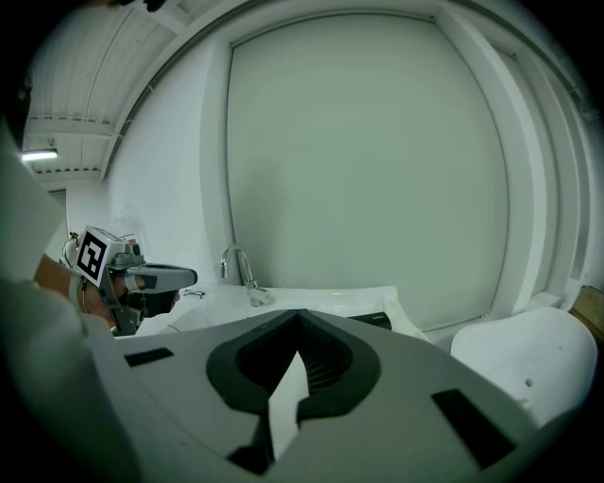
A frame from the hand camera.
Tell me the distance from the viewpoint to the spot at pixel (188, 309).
That's 54 centimetres.
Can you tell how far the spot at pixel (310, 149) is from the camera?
Estimated at 55 centimetres.
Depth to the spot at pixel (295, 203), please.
Depth: 61 centimetres.
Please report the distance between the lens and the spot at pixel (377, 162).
Its depth is about 50 centimetres.
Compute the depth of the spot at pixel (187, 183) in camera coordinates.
Roughly 57 centimetres.
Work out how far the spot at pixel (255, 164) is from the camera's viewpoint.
63 centimetres, roughly.
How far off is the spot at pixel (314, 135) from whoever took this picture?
Around 54 centimetres.
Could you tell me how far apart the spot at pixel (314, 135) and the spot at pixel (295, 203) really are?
Somewhere around 31 centimetres.
